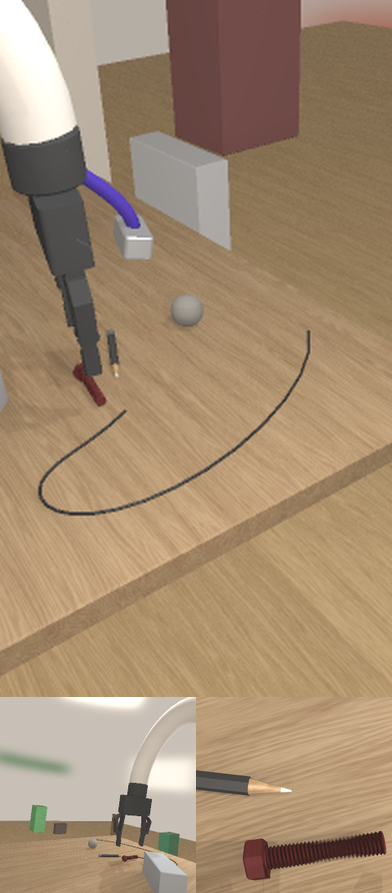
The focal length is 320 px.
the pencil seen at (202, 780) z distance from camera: 15cm
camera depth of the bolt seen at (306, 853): 15cm
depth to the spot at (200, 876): 17cm
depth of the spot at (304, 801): 16cm
